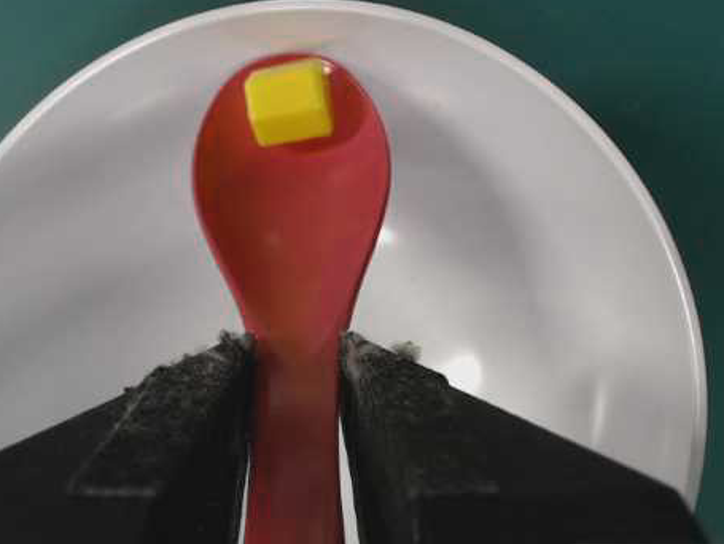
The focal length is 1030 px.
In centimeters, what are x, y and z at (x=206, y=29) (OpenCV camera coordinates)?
(-3.2, -5.0, 21.3)

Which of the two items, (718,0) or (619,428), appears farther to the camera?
(718,0)

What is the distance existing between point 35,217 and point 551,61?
0.135m

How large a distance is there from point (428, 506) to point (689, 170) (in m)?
0.192

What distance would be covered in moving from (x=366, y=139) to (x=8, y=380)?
9.5cm

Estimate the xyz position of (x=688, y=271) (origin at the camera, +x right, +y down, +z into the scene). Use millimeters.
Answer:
(78, 0, 253)

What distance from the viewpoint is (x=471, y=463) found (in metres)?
0.096

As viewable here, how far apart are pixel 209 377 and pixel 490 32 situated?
0.170 metres

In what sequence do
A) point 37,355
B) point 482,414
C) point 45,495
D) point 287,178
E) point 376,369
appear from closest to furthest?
point 45,495 < point 482,414 < point 376,369 < point 287,178 < point 37,355

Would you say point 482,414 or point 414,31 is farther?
point 414,31

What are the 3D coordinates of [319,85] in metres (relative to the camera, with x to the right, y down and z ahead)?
(-0.008, -0.036, 0.200)

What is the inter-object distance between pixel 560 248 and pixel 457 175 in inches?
1.18

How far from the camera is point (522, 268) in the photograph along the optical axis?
0.224 m

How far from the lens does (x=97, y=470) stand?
9.3cm

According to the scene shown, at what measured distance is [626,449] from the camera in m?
0.197

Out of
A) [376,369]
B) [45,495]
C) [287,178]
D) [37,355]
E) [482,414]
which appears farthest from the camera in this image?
[37,355]

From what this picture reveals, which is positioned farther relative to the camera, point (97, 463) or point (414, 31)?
point (414, 31)

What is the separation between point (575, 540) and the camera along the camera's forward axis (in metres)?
0.079

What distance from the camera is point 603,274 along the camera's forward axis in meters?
0.202

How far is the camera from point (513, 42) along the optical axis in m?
0.273

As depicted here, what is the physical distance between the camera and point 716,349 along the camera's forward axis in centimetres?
24.8

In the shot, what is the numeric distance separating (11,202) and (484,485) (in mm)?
158

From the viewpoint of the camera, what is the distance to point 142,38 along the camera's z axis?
0.702ft
